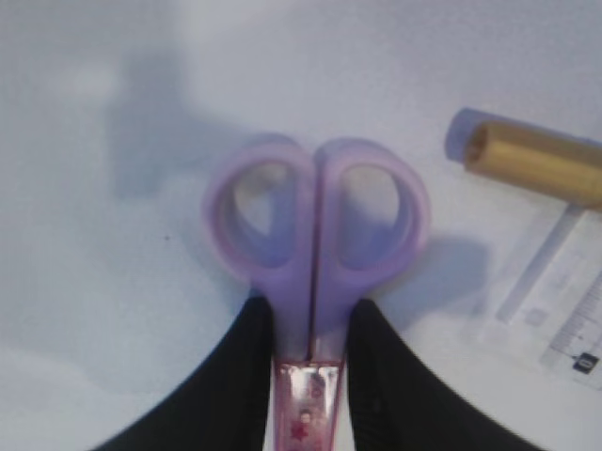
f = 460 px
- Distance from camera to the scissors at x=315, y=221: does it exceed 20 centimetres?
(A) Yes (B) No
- (B) No
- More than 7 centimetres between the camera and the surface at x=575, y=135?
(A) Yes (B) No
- (A) Yes
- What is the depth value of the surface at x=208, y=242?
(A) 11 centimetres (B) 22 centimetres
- (A) 11 centimetres
